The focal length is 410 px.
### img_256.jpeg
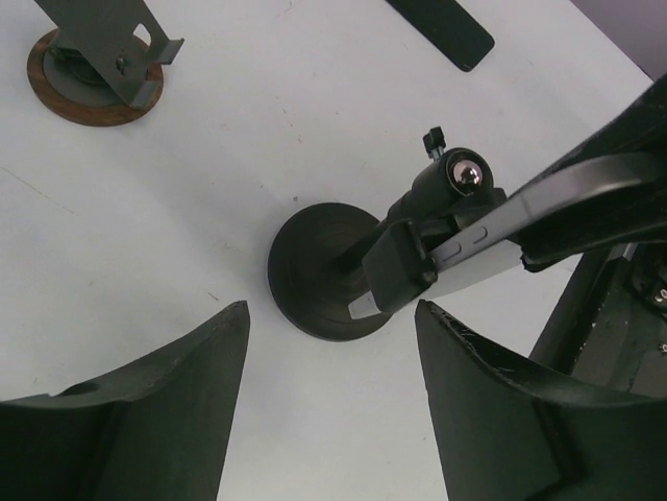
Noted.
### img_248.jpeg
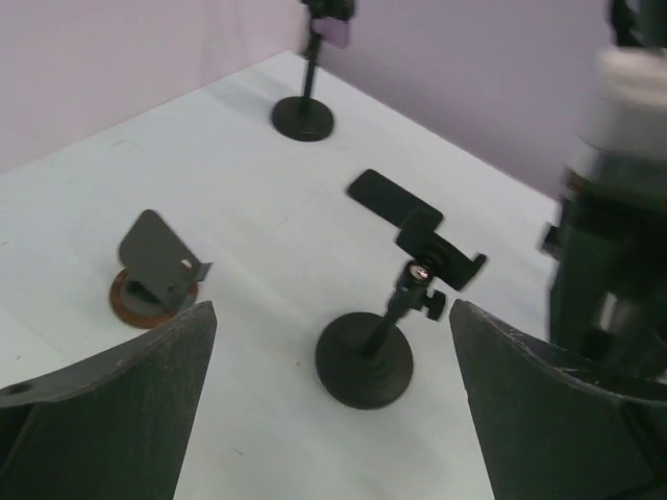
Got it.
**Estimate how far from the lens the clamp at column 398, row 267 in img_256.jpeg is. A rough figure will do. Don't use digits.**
one hundred thirty-eight millimetres

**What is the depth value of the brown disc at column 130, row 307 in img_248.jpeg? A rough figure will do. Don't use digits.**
four hundred thirty-eight millimetres

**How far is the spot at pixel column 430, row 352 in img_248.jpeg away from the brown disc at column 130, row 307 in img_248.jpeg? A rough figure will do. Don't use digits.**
three hundred forty-five millimetres

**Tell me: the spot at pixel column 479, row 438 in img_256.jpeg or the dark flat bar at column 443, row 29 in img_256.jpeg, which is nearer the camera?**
the spot at pixel column 479, row 438 in img_256.jpeg

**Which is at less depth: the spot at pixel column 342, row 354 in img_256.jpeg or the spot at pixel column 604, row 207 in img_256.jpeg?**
the spot at pixel column 604, row 207 in img_256.jpeg

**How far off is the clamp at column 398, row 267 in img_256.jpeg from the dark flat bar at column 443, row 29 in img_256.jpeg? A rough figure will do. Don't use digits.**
four hundred twenty-one millimetres

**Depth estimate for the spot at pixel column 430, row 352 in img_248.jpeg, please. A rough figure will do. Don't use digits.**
four hundred eighty-eight millimetres

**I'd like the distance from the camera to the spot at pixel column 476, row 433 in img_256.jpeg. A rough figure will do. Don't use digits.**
eighty-seven millimetres

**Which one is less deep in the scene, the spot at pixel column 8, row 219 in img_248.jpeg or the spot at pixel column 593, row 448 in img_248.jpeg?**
the spot at pixel column 593, row 448 in img_248.jpeg

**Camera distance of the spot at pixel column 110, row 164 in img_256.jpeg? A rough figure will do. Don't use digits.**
three hundred four millimetres

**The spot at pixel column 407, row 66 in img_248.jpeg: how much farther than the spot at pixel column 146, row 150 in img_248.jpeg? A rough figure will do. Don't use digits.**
two hundred three millimetres

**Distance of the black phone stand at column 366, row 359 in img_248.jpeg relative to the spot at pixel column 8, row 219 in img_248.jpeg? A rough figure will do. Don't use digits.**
four hundred fifty-five millimetres

